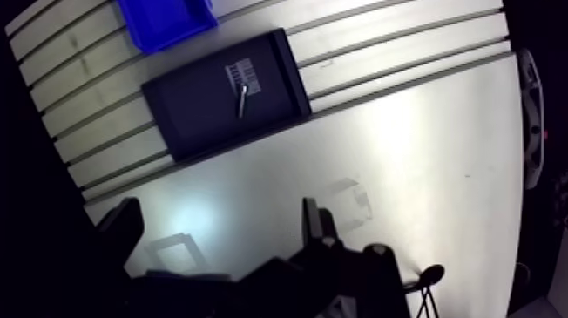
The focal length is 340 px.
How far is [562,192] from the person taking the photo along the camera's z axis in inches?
67.65

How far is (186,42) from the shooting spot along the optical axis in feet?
1.424

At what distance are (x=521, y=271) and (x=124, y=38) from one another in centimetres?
277.5

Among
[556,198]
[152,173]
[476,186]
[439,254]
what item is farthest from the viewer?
[556,198]

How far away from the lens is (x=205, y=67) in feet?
1.457

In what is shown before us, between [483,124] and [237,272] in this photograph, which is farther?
[237,272]

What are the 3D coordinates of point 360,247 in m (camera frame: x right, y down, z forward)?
(0.135, 0.156, 0.565)

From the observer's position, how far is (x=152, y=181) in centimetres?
49.1

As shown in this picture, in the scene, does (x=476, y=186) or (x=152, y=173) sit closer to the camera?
(x=152, y=173)

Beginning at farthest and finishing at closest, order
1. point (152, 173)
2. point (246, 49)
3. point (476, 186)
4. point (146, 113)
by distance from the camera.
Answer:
point (476, 186) → point (152, 173) → point (146, 113) → point (246, 49)

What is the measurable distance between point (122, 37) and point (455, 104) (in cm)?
51.9

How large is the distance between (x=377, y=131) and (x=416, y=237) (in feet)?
0.743

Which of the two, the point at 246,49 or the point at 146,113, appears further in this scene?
the point at 146,113

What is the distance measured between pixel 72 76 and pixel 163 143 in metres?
0.187

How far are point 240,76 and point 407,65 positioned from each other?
25.2 centimetres

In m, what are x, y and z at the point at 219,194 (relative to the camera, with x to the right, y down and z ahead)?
(-0.099, 0.055, 0.512)

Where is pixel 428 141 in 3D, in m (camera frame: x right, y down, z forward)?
(0.232, -0.029, 0.502)

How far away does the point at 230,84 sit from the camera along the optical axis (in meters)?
0.455

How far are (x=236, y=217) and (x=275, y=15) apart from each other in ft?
1.032

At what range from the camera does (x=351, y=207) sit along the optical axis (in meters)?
0.533

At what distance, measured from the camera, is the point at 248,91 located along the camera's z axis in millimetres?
460

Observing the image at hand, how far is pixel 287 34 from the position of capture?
447 millimetres

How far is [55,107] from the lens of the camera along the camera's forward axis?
44.9cm
